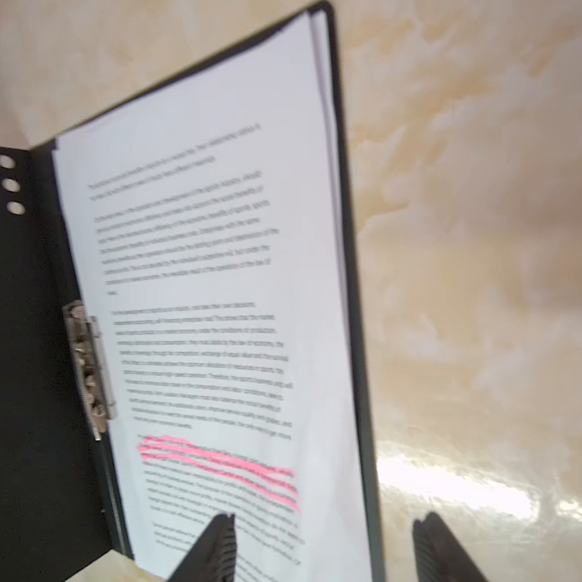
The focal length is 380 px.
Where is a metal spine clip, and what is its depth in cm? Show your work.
Location: (85, 336)
Edge pixels: (76, 300), (104, 432)
Apparent span = sqrt((104 - 76)^2 + (432 - 300)^2) = 135 px
Physical span ≈ 9.5 cm
Depth = focal length * physical span / apparent span = 380 * 9.5 / 135 = 26.7 cm
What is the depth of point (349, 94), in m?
0.152
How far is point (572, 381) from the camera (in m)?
0.132
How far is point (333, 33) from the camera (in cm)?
15.1
